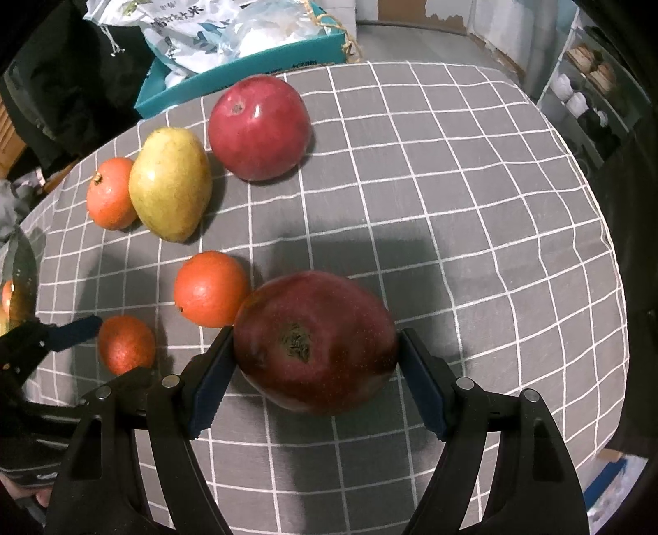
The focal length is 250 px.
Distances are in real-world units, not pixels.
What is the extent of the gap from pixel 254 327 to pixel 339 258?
8.0 cm

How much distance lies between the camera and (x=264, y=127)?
130 millimetres

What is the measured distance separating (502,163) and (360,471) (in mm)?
236

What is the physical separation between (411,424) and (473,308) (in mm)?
78

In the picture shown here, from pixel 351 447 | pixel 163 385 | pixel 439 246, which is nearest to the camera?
pixel 163 385

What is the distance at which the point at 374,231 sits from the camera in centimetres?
15.9

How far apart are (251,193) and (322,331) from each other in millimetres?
130

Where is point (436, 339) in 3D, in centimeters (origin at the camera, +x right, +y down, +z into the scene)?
(6.9, 4.3, 13.2)

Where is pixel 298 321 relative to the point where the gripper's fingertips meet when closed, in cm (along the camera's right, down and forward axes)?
(-0.8, -1.7, -4.2)

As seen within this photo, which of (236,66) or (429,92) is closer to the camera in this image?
(429,92)

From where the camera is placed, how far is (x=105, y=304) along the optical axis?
16.4 cm

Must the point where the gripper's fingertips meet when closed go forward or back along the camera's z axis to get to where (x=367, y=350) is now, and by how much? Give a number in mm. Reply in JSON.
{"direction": "back", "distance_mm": 41}

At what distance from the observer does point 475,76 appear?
0.539ft

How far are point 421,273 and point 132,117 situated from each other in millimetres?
797

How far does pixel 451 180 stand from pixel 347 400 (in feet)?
0.526

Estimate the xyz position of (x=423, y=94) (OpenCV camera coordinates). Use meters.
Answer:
(0.095, -0.154, 0.175)

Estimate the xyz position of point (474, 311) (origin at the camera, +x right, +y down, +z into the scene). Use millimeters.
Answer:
(95, 27, 131)

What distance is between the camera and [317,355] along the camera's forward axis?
3.29 inches

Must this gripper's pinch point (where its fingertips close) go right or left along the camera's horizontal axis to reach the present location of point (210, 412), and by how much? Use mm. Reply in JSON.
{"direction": "left", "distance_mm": 39}

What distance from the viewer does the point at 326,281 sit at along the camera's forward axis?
0.100 meters

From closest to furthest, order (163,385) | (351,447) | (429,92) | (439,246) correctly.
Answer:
(163,385) < (351,447) < (439,246) < (429,92)

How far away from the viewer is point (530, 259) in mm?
128

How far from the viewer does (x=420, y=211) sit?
0.519ft

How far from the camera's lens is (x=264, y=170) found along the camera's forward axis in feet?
0.506

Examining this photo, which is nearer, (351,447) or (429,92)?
(351,447)

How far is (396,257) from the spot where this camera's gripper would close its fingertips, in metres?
0.068
